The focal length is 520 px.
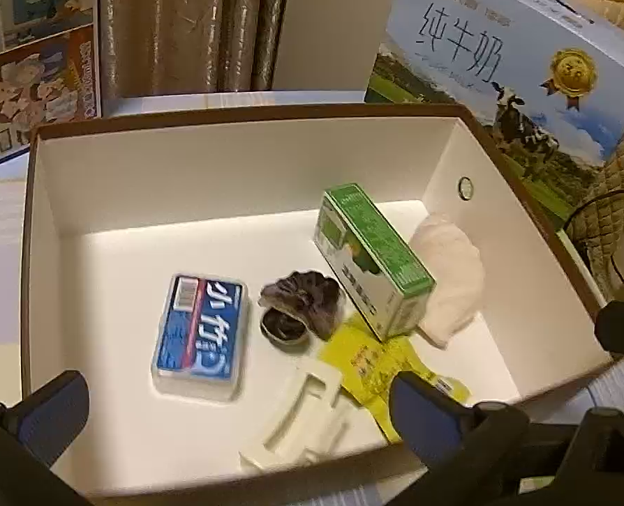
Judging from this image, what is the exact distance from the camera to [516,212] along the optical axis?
383 mm

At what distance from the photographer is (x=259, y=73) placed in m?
1.465

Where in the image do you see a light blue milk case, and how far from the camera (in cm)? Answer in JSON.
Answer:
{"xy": [518, 54], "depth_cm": 45.1}

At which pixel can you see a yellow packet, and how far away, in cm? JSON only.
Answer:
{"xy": [368, 361], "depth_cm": 36.1}

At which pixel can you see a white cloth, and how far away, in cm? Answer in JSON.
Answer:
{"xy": [452, 270], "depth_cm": 40.1}

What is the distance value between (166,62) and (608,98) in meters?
1.329

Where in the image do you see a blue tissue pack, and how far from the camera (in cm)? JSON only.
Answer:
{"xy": [202, 336], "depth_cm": 33.3}

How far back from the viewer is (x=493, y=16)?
0.445 m

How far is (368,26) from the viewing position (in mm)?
900

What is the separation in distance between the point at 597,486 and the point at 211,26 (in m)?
1.443

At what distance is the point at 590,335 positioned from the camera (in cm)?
31.7

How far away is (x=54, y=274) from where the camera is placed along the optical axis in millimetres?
342

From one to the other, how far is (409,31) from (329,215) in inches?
9.72

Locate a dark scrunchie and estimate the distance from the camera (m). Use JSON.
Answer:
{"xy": [299, 305], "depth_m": 0.354}

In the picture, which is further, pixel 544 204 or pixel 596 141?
pixel 544 204

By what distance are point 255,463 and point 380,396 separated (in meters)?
0.101

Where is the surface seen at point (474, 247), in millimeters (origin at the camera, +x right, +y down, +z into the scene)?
(132, -5, 407)

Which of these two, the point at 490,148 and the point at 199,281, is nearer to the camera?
the point at 199,281

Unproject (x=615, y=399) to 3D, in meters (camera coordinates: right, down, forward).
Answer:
(0.288, 0.133, 0.413)

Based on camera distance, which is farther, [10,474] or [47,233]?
[47,233]

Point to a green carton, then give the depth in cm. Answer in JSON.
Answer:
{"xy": [375, 256], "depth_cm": 36.8}

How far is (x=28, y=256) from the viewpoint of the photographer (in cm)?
25.0

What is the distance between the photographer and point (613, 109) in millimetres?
416
